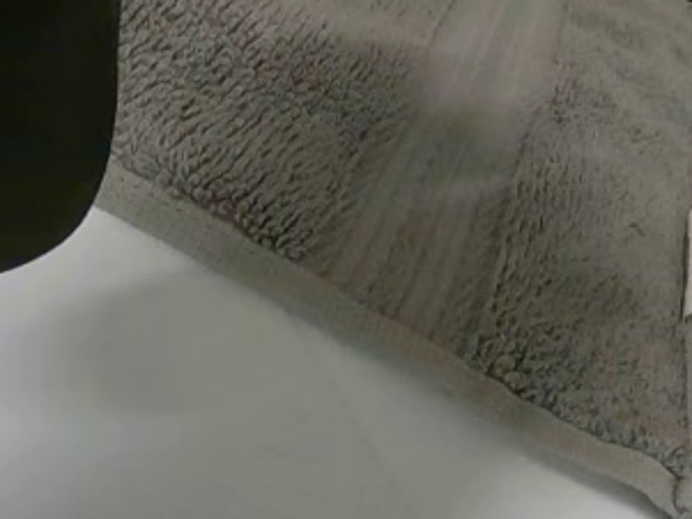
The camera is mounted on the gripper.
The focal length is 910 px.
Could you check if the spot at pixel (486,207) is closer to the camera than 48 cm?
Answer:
yes
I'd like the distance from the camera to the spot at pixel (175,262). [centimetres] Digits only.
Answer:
16.0
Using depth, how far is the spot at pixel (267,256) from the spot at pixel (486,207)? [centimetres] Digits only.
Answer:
6.0
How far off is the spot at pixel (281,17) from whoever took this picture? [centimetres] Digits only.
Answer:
21.7
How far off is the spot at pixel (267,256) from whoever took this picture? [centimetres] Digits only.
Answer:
16.9
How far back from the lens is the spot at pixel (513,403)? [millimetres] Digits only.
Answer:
171
